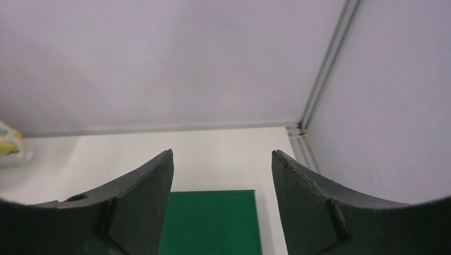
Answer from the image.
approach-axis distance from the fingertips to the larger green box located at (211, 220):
0.063 m.
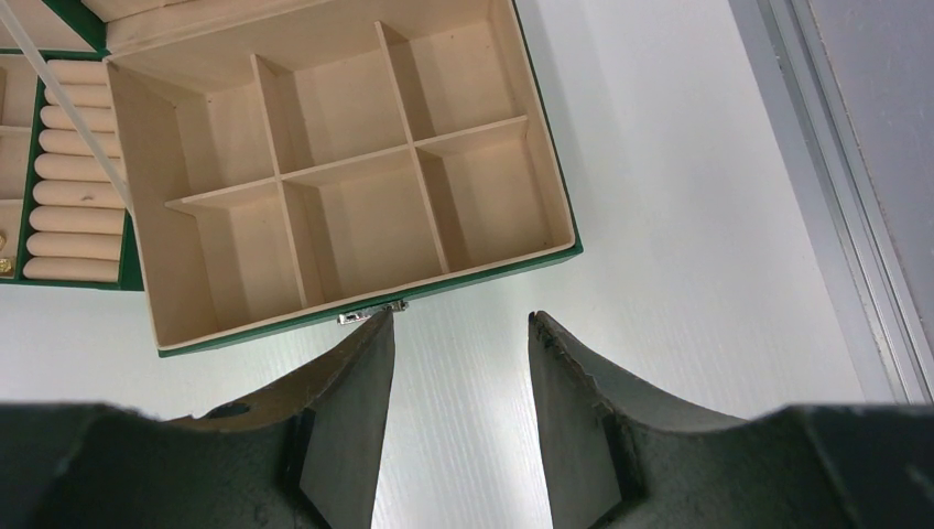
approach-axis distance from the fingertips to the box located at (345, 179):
0.152 m.
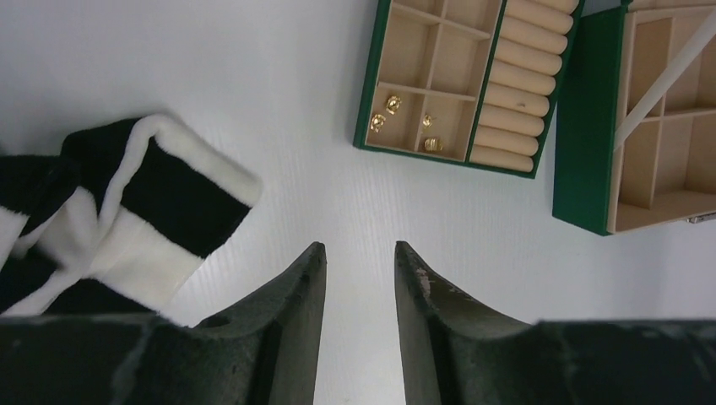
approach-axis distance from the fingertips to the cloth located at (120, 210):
0.074 m.
